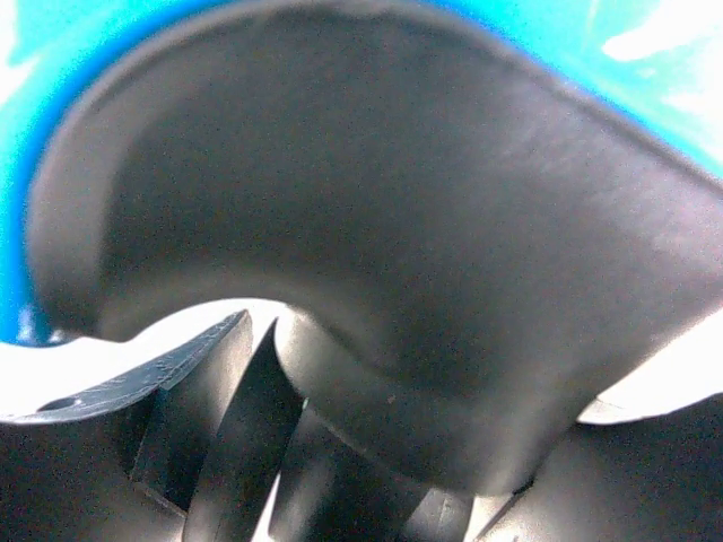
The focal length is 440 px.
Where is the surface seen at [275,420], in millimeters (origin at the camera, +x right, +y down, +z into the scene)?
(-8, 13, 39)

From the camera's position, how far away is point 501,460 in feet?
0.099

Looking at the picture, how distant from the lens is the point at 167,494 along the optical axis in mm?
31

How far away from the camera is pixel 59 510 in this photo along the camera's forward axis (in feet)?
0.092

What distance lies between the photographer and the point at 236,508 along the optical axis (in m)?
0.040

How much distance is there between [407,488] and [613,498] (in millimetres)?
14

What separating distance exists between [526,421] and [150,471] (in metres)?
0.027

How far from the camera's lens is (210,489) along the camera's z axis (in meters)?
0.038

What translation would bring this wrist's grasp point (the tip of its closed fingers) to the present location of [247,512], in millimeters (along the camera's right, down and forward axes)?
(-4, 3, -109)

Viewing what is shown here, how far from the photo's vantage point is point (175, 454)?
32mm

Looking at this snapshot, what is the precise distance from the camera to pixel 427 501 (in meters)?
0.029

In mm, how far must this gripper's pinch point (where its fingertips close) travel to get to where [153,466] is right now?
120

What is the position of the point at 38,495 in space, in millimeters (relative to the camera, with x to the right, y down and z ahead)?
(-21, 14, 28)

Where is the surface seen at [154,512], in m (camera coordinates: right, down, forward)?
(-0.015, 0.017, 0.031)

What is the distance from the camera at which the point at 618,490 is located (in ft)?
0.095

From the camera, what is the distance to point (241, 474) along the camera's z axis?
0.131 ft
